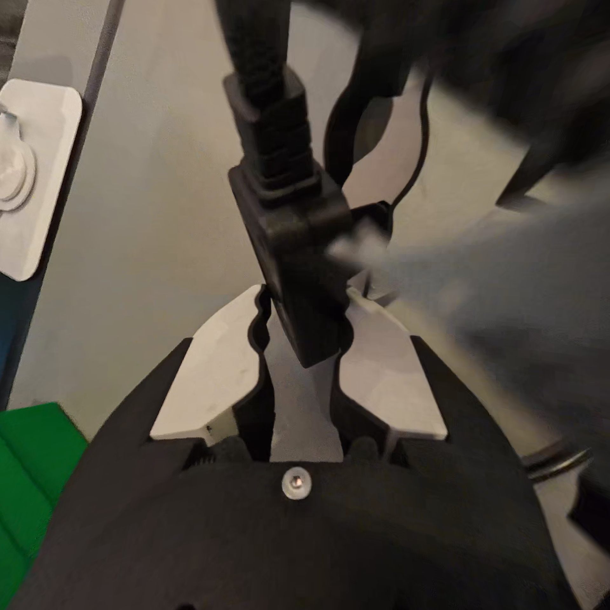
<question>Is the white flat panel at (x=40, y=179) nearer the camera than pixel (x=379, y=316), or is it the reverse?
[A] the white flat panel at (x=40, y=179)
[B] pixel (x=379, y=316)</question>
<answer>[B] pixel (x=379, y=316)</answer>
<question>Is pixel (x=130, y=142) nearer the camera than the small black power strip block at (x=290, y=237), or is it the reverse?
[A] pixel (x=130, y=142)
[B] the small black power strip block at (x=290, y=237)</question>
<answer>[B] the small black power strip block at (x=290, y=237)</answer>
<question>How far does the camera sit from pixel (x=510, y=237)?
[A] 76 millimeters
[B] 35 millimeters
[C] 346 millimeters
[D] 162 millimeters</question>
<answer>[D] 162 millimeters</answer>
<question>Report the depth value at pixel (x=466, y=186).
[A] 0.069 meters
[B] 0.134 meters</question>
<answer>[A] 0.069 meters</answer>
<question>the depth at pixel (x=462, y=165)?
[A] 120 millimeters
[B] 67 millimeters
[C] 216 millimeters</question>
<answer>[B] 67 millimeters</answer>
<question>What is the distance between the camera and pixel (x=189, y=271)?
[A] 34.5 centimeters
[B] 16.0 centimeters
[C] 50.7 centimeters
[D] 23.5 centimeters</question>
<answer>[D] 23.5 centimeters</answer>
